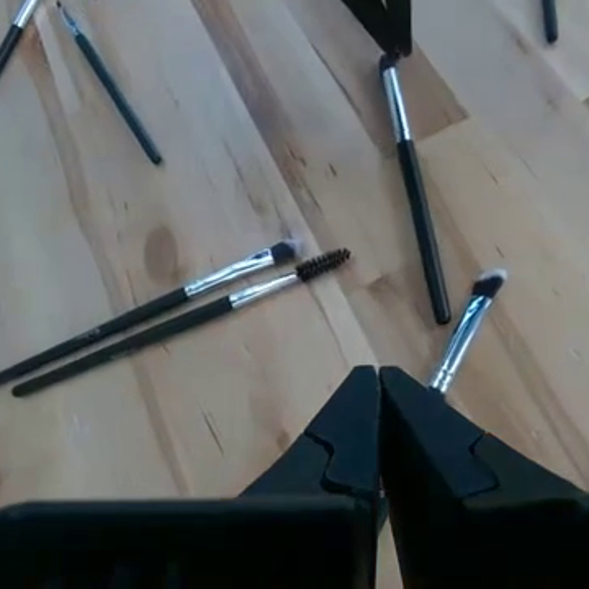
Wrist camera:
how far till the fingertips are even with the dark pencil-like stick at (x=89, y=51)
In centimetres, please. 22.5 centimetres
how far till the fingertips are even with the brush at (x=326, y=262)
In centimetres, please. 12.0 centimetres
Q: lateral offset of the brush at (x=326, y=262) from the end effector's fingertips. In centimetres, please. 1.4 centimetres left
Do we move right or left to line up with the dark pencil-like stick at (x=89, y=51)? left
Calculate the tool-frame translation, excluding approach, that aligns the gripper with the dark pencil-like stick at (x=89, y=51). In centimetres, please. 14.6 centimetres left, then 7.9 centimetres up
